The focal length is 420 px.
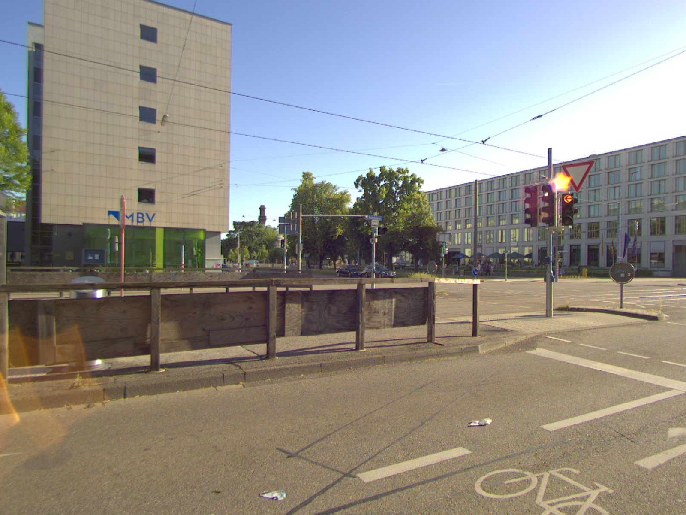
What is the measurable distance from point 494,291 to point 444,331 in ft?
44.5

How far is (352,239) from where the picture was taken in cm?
7284

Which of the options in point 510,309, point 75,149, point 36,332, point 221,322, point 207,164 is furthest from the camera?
point 207,164

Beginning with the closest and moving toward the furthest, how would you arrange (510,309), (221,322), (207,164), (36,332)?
(36,332), (221,322), (510,309), (207,164)

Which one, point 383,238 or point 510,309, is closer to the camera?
point 510,309

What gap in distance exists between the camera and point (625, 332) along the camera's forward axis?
867 cm

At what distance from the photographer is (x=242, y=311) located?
5658 millimetres

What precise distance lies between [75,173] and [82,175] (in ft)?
1.74

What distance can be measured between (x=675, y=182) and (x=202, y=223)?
77.3 metres

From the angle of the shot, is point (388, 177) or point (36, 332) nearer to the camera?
point (36, 332)

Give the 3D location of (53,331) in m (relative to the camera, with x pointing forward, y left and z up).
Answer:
(4.67, 3.13, -0.77)

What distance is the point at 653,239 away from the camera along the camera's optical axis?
72.9 meters

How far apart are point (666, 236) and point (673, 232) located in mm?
1195

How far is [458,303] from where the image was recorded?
14.7 metres

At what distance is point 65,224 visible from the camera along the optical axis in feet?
112

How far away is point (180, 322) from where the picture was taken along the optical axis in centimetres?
529

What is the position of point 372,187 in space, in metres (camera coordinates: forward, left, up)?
(65.76, -4.64, 10.49)

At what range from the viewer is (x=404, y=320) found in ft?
23.0

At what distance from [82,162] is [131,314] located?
35238 millimetres

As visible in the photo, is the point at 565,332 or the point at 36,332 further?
the point at 565,332

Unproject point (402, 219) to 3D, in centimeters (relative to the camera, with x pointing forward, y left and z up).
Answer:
(5975, -853, 525)

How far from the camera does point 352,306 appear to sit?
6.52m

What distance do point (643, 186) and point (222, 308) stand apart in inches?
3537
